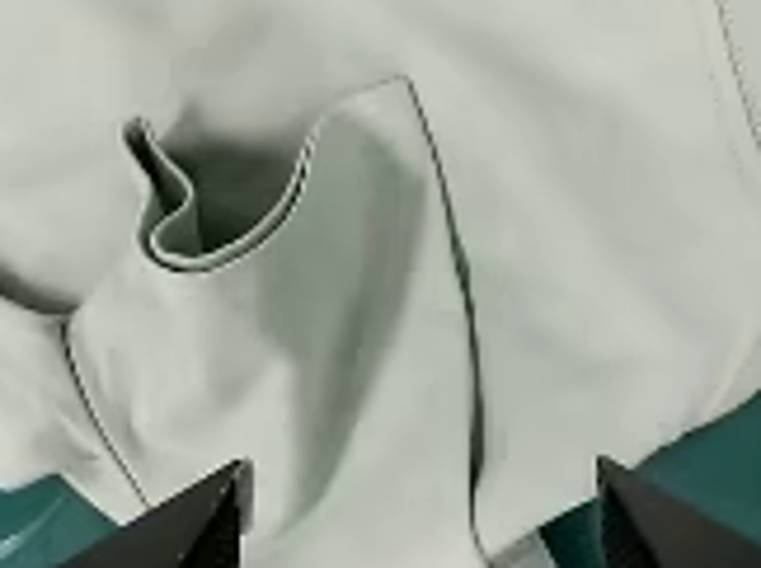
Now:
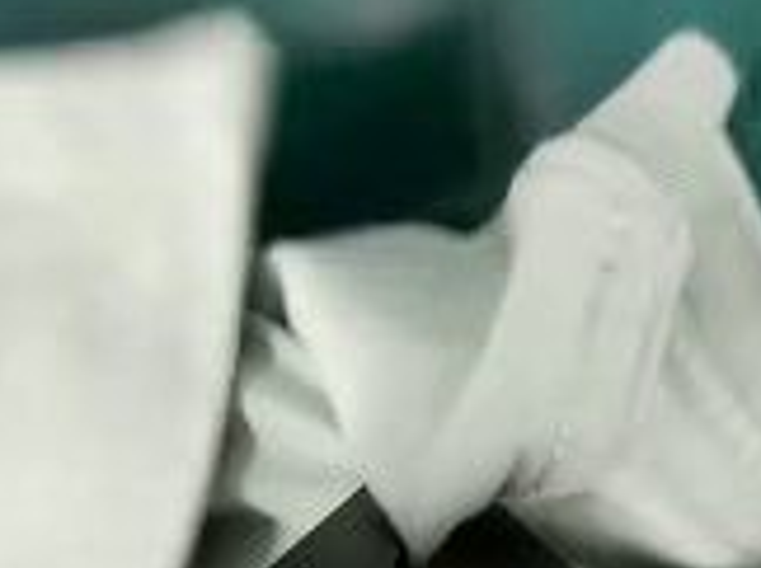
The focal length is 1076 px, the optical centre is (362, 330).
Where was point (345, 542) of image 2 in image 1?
on the gripper
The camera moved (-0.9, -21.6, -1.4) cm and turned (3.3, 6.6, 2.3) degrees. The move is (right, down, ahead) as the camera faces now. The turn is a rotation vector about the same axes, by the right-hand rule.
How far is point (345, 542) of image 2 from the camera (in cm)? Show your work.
Match in image 1: it moves with the camera, so can't triangulate
Depth by eye ≈ 13.4 cm
